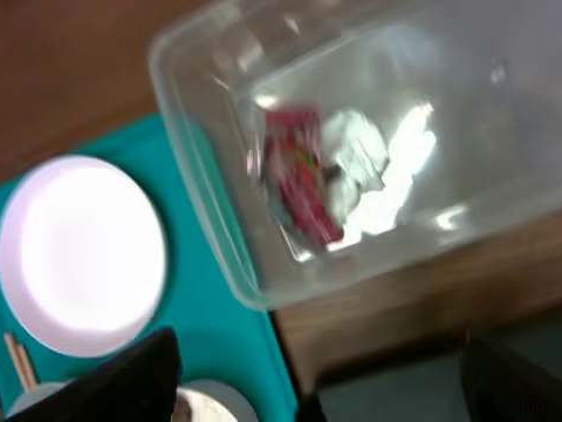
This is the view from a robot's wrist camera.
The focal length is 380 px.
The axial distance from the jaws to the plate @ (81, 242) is 9.7 inches.
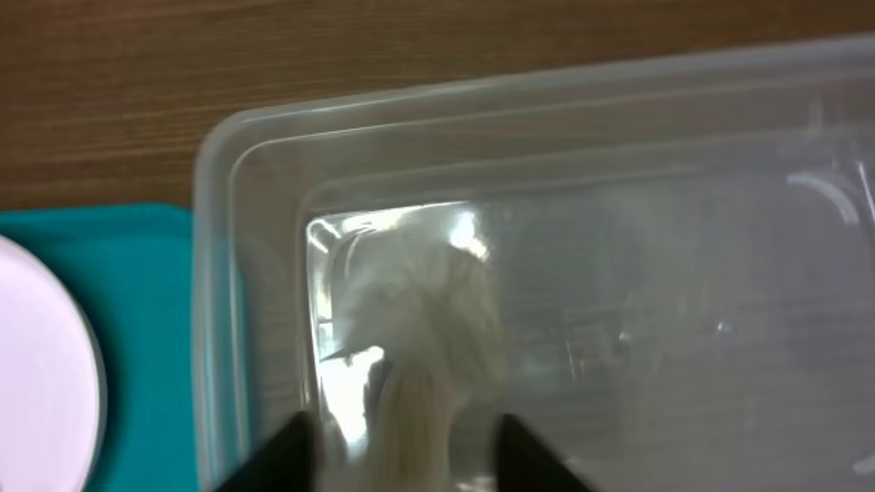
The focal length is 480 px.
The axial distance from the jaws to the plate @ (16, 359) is 4.7 inches.
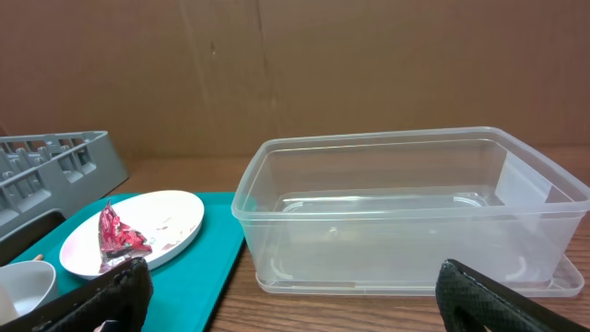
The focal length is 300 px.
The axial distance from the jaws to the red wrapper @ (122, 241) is 9.3 inches.
